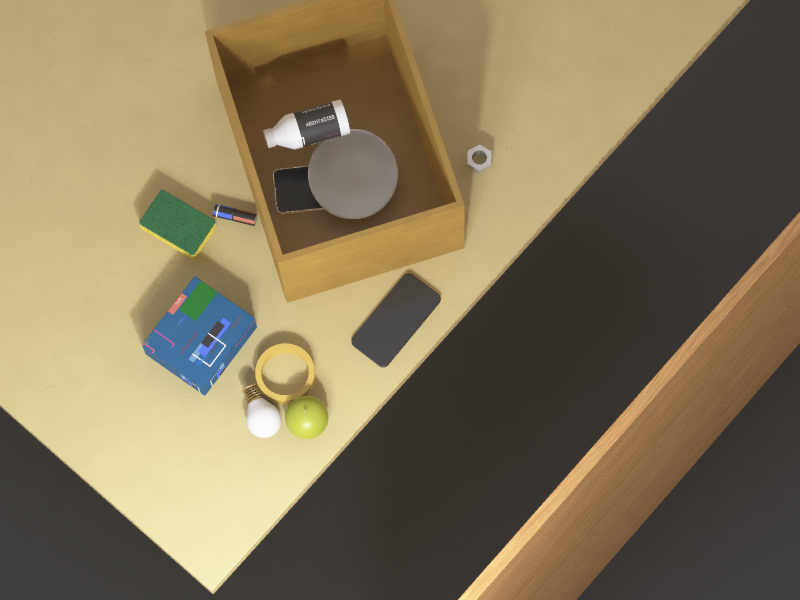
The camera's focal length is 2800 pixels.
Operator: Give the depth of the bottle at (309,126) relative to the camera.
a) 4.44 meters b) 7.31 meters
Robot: a
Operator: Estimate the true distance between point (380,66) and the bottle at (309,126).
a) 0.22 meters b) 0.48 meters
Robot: a
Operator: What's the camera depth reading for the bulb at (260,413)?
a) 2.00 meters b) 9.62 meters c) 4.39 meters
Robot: c
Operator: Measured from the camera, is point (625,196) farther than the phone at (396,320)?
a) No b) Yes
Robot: b
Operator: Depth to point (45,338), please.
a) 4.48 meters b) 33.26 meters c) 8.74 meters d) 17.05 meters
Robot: a
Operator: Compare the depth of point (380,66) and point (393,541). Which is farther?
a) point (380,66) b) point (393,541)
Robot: b
